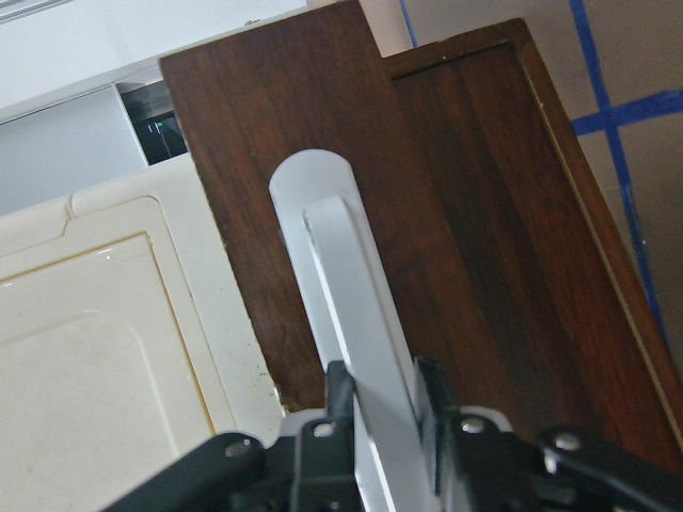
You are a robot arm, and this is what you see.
Q1. How far does the camera sit from the handle at (339,309)? No need to be exact. Tell me briefly. (Use "n/a" if it's out of view.)
A1. Estimated at 14 cm.

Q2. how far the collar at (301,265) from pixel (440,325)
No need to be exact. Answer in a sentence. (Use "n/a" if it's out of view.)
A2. n/a

Q3. Is pixel (251,142) nearer to the point the photo was taken from than pixel (328,249)? True or false?
A3. false

